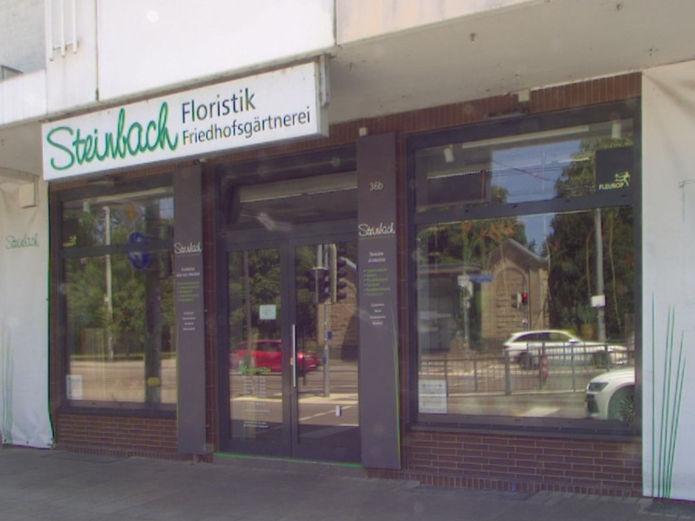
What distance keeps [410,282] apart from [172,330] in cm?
355

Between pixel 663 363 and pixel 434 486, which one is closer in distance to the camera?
pixel 663 363

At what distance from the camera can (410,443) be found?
23.8 ft

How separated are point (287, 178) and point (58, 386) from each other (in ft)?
13.1

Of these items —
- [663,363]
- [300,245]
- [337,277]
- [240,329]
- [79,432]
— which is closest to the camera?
[663,363]

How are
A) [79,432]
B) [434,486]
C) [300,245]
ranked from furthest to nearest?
[79,432]
[300,245]
[434,486]

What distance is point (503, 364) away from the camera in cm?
781

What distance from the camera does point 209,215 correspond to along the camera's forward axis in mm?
8636

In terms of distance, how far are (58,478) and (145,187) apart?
129 inches

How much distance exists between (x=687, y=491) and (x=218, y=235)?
5234 millimetres

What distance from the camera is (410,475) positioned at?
7.18 meters

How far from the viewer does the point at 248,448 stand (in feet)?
27.1

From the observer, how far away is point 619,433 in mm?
6338

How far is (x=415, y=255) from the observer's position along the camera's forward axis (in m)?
7.40

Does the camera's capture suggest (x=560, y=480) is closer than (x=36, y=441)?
Yes

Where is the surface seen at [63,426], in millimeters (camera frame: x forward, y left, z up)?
(9755, 3521, -1979)

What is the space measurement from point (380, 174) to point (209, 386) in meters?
2.94

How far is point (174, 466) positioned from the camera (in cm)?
837

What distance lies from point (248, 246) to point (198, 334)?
1.05m

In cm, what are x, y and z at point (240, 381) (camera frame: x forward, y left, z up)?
(893, 121, -132)

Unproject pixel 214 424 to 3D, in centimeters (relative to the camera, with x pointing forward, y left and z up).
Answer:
(846, 143, -170)

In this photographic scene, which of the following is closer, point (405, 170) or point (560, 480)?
point (560, 480)

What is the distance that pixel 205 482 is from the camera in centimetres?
748
